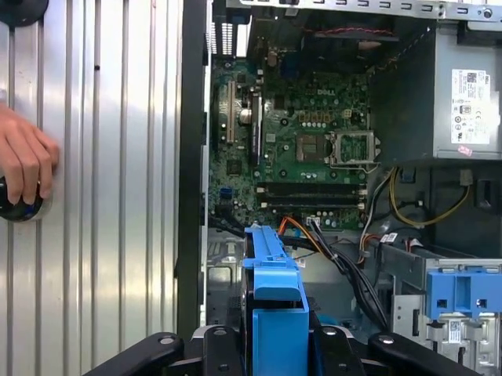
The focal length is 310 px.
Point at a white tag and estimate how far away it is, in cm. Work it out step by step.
Location: (456, 324)
Endpoints: (454, 320), (454, 342)
Apparent size = 342 − 320 = 22 px
Actual size ≈ 2.4 cm
Distance from the camera = focal length × actual size ÷ apparent size = 310 × 2.4 ÷ 22 = 33.8 cm
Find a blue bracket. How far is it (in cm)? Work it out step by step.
Location: (469, 291)
Endpoints: (463, 271), (464, 314)
Apparent size = √((464 − 463)² + (314 − 271)²) = 43 px
Actual size ≈ 4.4 cm
Distance from the camera = focal length × actual size ÷ apparent size = 310 × 4.4 ÷ 43 = 31.7 cm
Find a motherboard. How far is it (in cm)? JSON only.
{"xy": [293, 149], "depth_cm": 46.0}
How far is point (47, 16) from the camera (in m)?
0.461
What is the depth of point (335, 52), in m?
0.353
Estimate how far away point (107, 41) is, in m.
0.463
